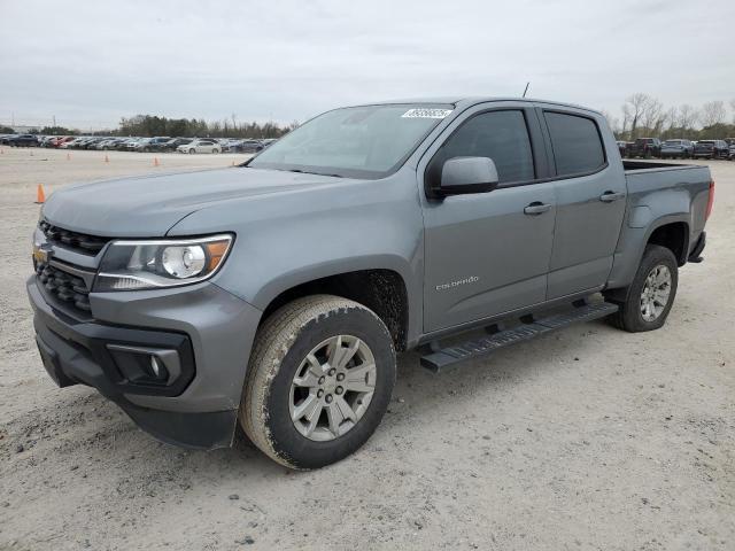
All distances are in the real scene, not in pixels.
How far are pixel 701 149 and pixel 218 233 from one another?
49.0 metres

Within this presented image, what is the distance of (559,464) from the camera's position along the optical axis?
3016 mm

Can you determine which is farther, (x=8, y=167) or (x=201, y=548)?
(x=8, y=167)

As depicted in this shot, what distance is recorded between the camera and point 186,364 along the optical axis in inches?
95.0

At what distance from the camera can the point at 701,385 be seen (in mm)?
4031

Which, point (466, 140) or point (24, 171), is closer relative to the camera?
point (466, 140)

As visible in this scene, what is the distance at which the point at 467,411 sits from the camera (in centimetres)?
362

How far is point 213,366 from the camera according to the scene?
2453 millimetres

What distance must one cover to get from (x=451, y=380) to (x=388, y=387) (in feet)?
3.64

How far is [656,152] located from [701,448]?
147 feet

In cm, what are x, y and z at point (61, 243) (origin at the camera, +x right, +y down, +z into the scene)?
(-145, -15, 282)

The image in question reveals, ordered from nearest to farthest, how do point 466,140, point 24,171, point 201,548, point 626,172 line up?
1. point 201,548
2. point 466,140
3. point 626,172
4. point 24,171

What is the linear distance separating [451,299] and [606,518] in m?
1.35

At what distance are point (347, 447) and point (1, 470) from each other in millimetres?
1679

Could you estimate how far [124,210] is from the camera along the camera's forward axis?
2.54 m

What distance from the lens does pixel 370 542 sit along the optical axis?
7.98 feet

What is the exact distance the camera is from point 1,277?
6281mm

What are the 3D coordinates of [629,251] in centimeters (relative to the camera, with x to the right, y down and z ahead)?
(206, -18, 466)

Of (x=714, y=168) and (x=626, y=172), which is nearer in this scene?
(x=626, y=172)

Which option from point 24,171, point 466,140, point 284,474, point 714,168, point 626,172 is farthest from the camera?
point 714,168

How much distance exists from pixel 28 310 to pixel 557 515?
15.3 ft

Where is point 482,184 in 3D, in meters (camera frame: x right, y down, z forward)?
(0.60, -0.47, 3.08)

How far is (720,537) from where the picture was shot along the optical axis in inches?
97.9
